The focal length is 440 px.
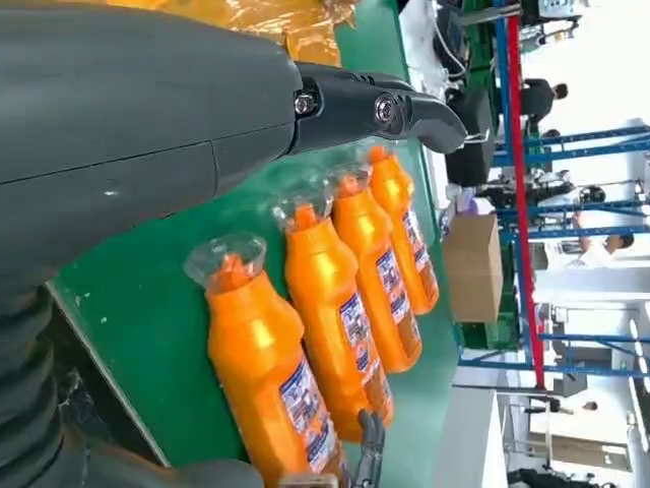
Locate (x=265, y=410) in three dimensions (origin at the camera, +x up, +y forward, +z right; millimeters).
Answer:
(-133, 350, -47)

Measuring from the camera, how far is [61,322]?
0.266 metres

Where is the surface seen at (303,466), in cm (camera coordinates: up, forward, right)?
(-18.8, 36.8, -1.8)

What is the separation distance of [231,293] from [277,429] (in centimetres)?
12.0

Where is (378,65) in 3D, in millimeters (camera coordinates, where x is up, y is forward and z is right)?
(310, 753, 93)

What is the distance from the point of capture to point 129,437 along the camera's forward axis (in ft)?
1.013

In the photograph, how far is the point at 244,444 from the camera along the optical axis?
0.394 meters

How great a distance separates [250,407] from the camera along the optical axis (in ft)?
1.149

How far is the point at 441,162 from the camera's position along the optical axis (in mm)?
1041

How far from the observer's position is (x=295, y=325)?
1.190 ft

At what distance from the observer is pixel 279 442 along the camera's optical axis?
35.7 cm

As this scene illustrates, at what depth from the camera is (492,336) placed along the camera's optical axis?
2923mm

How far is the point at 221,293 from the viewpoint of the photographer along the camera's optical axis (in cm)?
33.4

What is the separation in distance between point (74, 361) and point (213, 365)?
103mm
